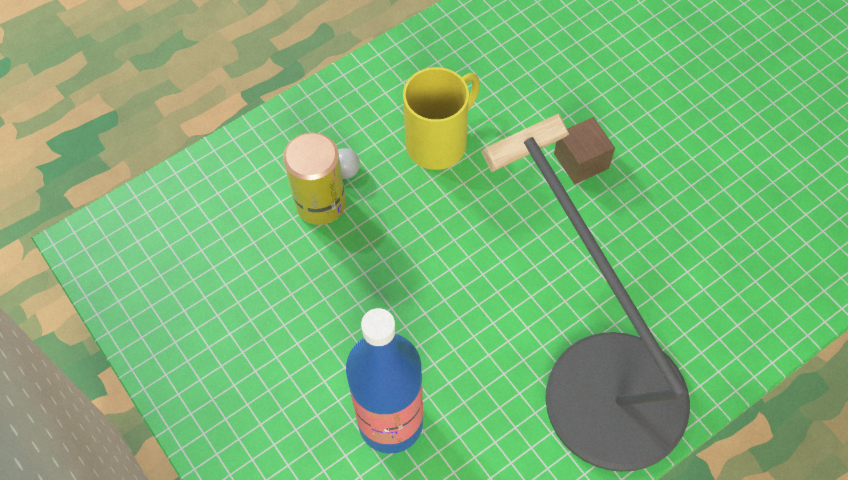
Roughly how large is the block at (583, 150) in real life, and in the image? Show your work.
True size ≈ 6.7 cm
Endpoints: (562, 165), (606, 136)
Size in pixels = √((606 - 562)² + (165 - 136)²) = 53 px
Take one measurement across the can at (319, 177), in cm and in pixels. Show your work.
True size ≈ 6.2 cm
Endpoints: (290, 184), (341, 172)
Size in pixels = √((341 - 290)² + (184 - 172)²) = 52 px
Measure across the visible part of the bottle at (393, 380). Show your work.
True size ≈ 7.2 cm
Endpoints: (348, 382), (421, 379)
Size in pixels = √((421 - 348)² + (382 - 379)²) = 73 px
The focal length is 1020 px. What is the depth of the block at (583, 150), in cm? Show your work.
Distance from the camera = focal length × true size / size in pixels = 1020 × 6.7 / 53 = 128.9 cm
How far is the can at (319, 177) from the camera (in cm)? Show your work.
Distance from the camera = focal length × true size / size in pixels = 1020 × 6.2 / 52 = 121.6 cm
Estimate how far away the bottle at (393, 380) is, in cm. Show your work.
Distance from the camera = focal length × true size / size in pixels = 1020 × 7.2 / 73 = 100.6 cm
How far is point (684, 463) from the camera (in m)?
1.861
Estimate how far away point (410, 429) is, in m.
1.112
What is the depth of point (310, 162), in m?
1.202
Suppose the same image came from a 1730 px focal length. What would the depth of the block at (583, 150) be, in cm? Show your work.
Distance from the camera = focal length × true size / size in pixels = 1730 × 6.7 / 53 = 218.7 cm
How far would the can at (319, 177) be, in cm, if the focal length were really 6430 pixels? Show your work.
Distance from the camera = focal length × true size / size in pixels = 6430 × 6.2 / 52 = 766.7 cm
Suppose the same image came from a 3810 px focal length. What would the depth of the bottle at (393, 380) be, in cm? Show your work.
Distance from the camera = focal length × true size / size in pixels = 3810 × 7.2 / 73 = 375.8 cm
